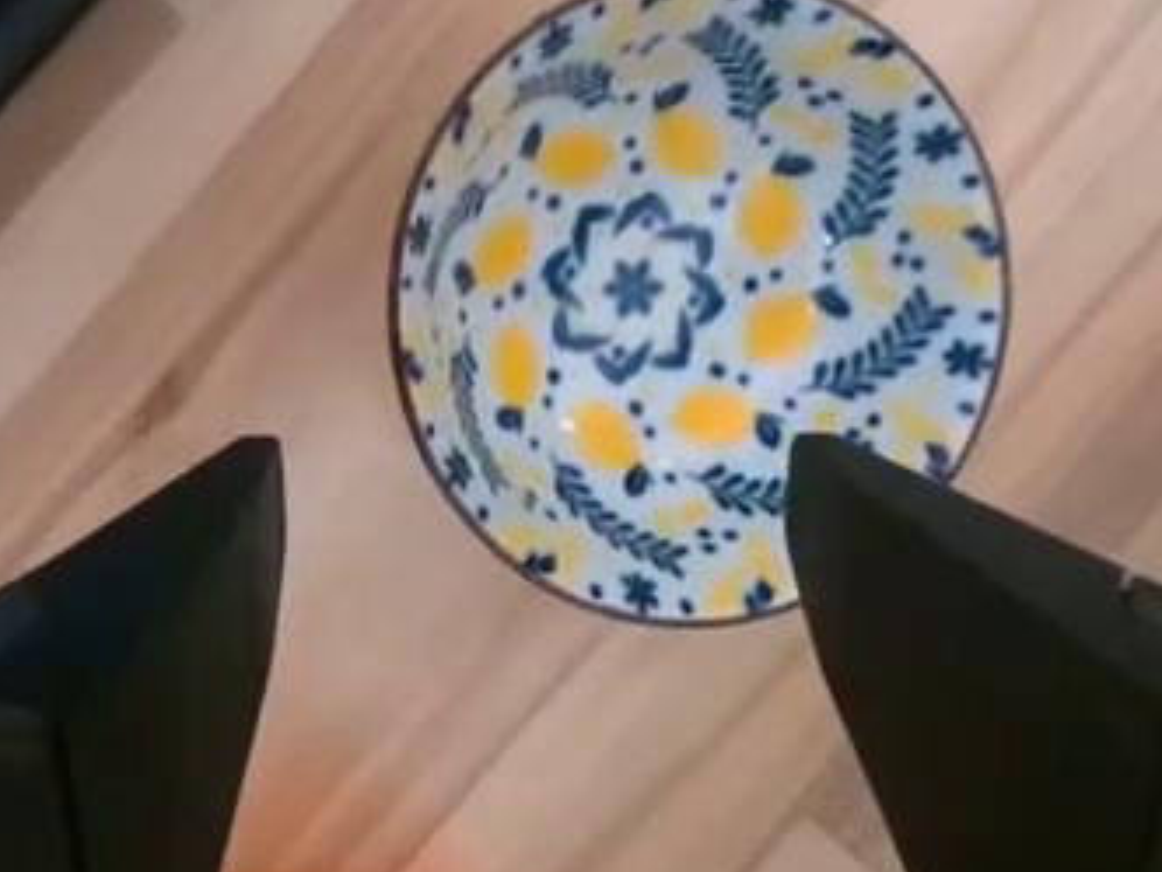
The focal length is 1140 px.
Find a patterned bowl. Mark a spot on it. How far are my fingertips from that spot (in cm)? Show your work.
Where the fingertips would meet: pixel (548, 496), depth ~ 11.0 cm
Patterned bowl: pixel (694, 288), depth ~ 25.6 cm
Forward = object depth - fingertip depth = 25.6 - 11.0 = 14.6 cm
Right of the fingertips ~ 4.7 cm
Down from the fingertips ~ -2.1 cm
Distance = sqrt(forward**2 + right**2 + down**2) = sqrt(14.6**2 + 4.7**2 + (-2.1)**2) = 15.5 cm
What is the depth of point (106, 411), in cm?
24.6
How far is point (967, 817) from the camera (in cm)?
7.7
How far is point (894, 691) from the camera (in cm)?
8.6
